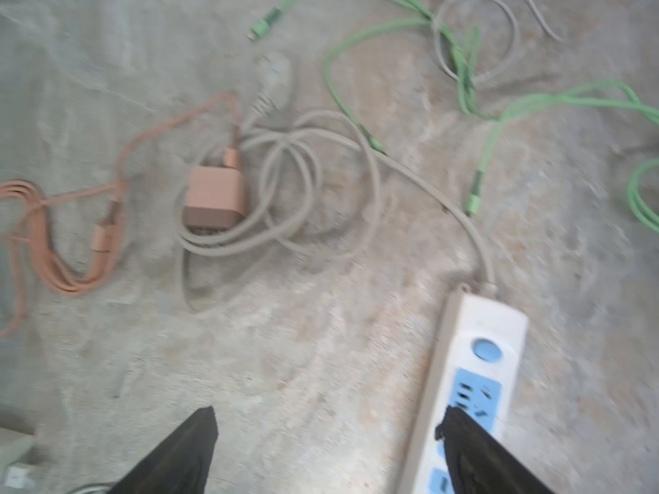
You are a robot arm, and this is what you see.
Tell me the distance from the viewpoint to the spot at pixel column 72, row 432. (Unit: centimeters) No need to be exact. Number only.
21
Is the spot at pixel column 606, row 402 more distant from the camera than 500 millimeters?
no
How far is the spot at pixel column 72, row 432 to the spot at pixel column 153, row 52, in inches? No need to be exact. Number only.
12
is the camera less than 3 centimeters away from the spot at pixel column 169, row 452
no
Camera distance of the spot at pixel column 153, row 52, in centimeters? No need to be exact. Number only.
27
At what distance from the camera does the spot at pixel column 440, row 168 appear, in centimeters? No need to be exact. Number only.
24
